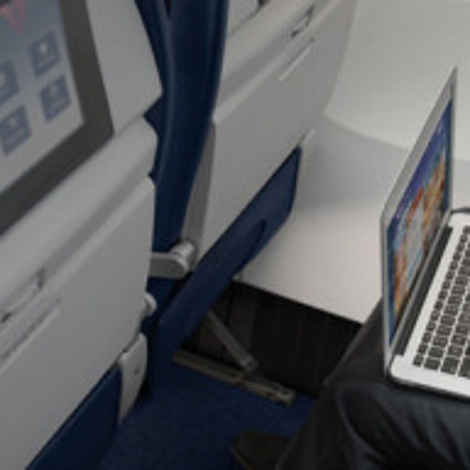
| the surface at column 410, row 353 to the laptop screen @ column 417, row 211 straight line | 0.15 m |
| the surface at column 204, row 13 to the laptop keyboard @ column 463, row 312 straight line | 0.44 m |
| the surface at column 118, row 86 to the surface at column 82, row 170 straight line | 0.08 m |
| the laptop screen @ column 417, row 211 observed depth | 1.73 m |
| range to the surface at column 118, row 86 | 1.43 m |
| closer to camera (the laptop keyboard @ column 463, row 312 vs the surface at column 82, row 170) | the surface at column 82, row 170 |
